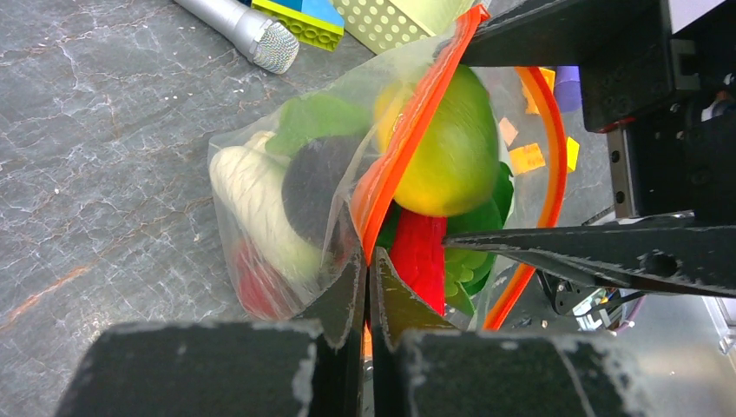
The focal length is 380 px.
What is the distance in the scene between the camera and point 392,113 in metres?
0.150

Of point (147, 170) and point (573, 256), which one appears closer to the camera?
point (573, 256)

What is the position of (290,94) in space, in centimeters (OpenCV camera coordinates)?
(-8.8, -12.1, 39.3)

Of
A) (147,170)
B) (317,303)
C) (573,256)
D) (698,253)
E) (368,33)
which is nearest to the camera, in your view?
(317,303)

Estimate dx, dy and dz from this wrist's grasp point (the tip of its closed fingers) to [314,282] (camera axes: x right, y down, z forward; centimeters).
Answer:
(-2.7, 1.7, 3.2)

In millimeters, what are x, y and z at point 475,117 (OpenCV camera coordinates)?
(45, -41, 168)

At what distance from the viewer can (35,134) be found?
11.44 inches

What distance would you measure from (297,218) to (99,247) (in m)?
0.201

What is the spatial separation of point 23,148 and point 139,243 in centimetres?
11.0

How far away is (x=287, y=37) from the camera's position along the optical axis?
360 millimetres

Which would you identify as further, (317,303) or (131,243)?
(131,243)

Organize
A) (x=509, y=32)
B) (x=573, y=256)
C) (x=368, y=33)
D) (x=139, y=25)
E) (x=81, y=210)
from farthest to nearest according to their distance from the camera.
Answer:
(x=368, y=33), (x=139, y=25), (x=81, y=210), (x=509, y=32), (x=573, y=256)

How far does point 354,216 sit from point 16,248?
0.293m

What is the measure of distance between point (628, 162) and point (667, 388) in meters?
0.582

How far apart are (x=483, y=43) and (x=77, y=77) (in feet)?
1.093

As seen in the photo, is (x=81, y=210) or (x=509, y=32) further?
(x=81, y=210)

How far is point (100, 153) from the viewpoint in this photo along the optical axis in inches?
12.09

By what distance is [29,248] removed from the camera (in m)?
0.275

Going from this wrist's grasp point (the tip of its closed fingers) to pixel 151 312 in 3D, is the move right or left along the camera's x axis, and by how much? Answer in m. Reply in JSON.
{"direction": "left", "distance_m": 0.177}

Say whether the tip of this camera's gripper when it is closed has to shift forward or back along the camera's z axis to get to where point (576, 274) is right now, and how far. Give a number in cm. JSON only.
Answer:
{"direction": "forward", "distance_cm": 2.4}

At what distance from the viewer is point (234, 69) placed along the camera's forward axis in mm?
373

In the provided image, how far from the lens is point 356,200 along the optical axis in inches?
5.13

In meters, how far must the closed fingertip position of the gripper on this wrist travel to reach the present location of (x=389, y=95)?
0.070

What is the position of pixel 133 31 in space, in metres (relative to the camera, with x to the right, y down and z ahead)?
(-0.219, -0.162, 0.338)

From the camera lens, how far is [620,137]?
0.576 feet

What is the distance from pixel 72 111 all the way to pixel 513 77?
534 mm

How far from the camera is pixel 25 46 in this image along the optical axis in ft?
0.986
